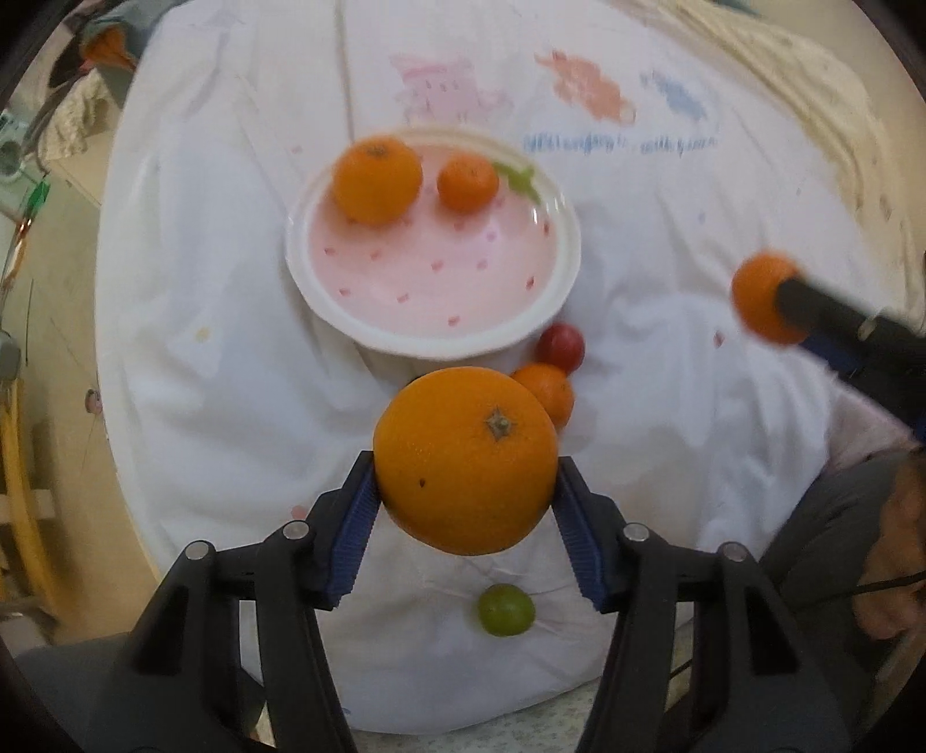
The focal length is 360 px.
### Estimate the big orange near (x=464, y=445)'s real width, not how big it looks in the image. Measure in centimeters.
5.5

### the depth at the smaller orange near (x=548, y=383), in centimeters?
20.1

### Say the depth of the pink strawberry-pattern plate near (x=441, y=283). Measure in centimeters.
23.9

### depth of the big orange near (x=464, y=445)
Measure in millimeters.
94

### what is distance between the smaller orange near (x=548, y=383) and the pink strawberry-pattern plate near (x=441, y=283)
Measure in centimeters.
10.0

